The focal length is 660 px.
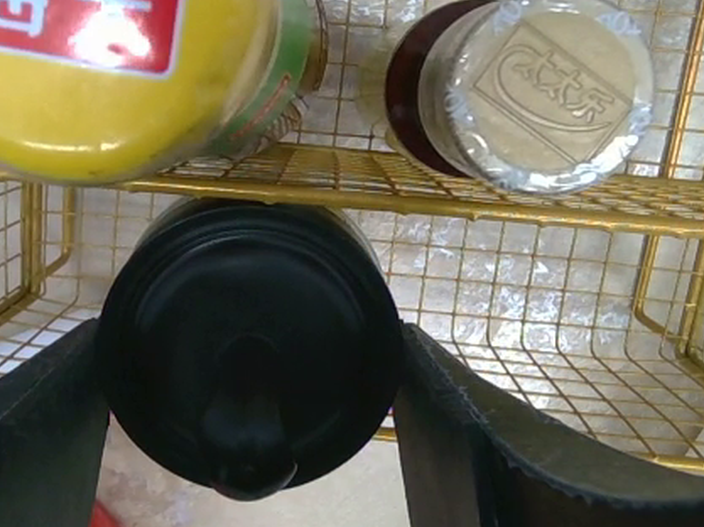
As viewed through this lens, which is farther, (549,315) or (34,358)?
(549,315)

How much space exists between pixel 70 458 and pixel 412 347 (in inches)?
2.52

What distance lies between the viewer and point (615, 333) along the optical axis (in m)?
0.30

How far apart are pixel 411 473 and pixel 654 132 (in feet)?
0.69

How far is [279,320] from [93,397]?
39 millimetres

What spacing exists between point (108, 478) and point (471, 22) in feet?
0.98

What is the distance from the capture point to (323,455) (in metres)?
0.14

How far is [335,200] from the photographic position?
0.405 ft

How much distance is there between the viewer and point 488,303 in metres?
0.30

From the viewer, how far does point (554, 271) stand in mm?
294

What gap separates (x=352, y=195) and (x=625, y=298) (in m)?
0.21

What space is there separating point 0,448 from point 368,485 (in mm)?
257

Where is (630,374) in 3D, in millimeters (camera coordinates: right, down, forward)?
(123, 49, 308)

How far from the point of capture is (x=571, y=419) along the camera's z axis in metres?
0.31

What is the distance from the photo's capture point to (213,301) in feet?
0.41

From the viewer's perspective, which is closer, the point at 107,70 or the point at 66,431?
the point at 107,70

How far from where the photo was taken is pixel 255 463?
0.318 ft

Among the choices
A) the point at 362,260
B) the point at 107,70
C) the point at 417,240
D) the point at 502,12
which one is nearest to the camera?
the point at 107,70

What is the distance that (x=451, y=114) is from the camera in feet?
0.29

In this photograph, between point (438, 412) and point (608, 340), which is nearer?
point (438, 412)

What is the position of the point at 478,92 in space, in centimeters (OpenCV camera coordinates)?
(1.7, -2.3, 8.8)

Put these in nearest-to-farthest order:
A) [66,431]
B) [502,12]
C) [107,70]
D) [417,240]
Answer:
[107,70]
[502,12]
[66,431]
[417,240]

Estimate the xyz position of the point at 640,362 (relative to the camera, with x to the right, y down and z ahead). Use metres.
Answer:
(0.127, 0.043, 0.307)
